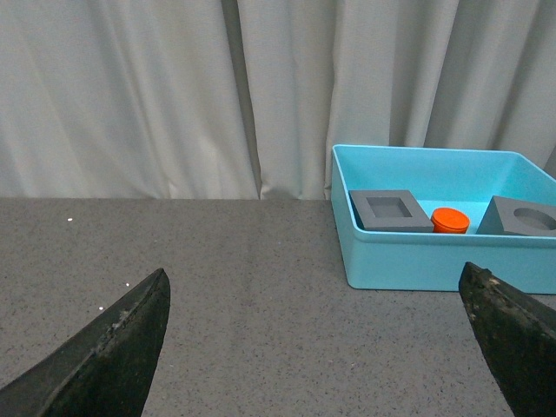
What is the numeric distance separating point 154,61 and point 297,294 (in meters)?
0.39

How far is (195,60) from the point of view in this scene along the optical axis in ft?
1.63

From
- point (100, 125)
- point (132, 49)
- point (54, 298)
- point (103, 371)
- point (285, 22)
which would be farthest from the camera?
point (100, 125)

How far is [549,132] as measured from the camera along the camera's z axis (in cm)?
58.9

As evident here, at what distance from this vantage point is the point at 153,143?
57.8 centimetres

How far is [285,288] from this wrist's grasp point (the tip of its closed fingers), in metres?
0.36

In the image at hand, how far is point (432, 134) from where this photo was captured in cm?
59.6

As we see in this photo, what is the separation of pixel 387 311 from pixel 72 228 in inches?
19.27

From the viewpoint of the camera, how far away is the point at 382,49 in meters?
0.48

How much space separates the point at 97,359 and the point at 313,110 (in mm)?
538

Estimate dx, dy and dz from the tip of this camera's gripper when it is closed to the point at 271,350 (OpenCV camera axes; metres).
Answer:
(-0.017, 0.129, 0.271)

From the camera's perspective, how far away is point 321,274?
47.4cm

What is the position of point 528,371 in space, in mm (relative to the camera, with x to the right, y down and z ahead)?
(56, 35, 76)

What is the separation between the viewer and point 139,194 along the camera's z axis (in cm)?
61.9

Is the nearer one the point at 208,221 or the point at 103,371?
the point at 103,371

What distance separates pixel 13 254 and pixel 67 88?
253 mm

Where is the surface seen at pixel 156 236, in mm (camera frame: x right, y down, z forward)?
(-187, 36, 536)

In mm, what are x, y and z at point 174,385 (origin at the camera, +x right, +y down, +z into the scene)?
(-102, 169, 339)

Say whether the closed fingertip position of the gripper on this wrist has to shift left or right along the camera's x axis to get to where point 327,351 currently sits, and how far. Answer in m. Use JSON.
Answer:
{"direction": "right", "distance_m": 0.044}

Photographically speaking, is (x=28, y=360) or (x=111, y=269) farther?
(x=111, y=269)

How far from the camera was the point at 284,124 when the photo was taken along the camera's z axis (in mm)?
535

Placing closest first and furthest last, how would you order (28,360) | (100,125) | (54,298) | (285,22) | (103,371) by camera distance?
1. (103,371)
2. (28,360)
3. (54,298)
4. (285,22)
5. (100,125)

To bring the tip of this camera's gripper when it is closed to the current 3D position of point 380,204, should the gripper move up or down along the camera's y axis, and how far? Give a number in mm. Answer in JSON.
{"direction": "up", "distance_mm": 31}

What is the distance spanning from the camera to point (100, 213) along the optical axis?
58.8cm

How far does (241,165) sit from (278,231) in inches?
5.12

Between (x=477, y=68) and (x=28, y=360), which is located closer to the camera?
(x=28, y=360)

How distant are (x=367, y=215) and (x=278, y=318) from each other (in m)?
0.17
